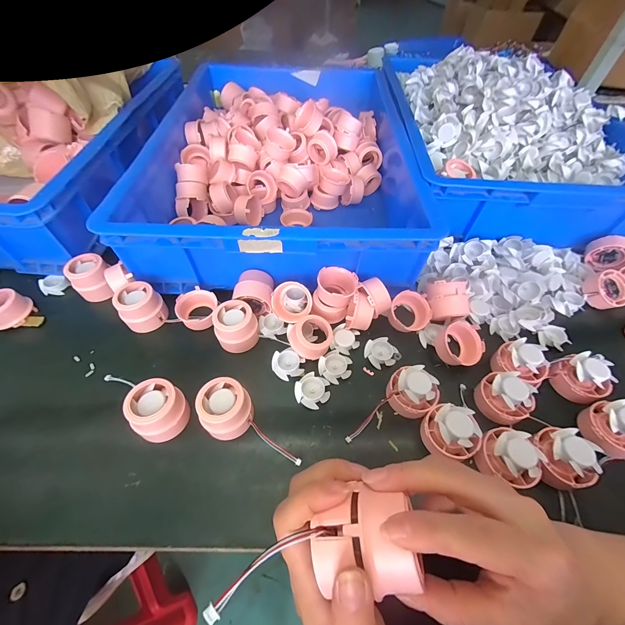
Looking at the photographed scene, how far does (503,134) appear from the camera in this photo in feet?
1.523

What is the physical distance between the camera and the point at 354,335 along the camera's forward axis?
385mm

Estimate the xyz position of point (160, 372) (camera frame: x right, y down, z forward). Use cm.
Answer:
(-18.4, 7.3, 35.3)

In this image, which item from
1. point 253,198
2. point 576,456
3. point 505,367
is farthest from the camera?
point 253,198

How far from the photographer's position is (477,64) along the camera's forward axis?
1.687ft

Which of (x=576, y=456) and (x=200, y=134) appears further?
(x=200, y=134)

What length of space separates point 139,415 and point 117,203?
0.836ft

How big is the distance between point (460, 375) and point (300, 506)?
28.0 centimetres

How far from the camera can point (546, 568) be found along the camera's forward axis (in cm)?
13.4

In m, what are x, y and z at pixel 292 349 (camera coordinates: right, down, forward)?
(-0.026, 0.047, 0.370)

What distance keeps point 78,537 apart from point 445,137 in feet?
2.223

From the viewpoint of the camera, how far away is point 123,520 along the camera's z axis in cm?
27.0

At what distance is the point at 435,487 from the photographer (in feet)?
0.529

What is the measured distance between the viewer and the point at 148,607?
64.0 cm

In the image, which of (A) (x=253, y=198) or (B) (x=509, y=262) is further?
(A) (x=253, y=198)

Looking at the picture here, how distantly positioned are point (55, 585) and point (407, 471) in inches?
19.73

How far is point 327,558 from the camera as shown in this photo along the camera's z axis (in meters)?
0.150

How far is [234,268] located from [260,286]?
0.053m

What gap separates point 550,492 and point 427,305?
23.1 centimetres

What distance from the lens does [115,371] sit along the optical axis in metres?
0.354

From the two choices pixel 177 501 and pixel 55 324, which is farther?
pixel 55 324

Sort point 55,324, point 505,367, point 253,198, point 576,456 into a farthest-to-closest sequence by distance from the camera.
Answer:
point 253,198, point 55,324, point 505,367, point 576,456

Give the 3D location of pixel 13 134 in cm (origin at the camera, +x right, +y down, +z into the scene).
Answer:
(-56.0, -33.2, 54.5)
